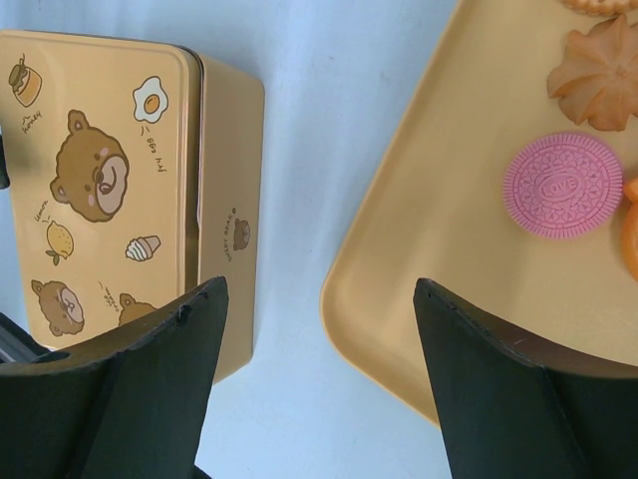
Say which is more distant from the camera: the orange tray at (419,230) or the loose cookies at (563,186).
the orange tray
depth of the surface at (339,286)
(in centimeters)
21.8 cm
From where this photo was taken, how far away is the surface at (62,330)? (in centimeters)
24.4 cm
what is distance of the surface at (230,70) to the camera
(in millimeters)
202 mm
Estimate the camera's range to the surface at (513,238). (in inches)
7.1 in
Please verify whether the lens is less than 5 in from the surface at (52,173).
no
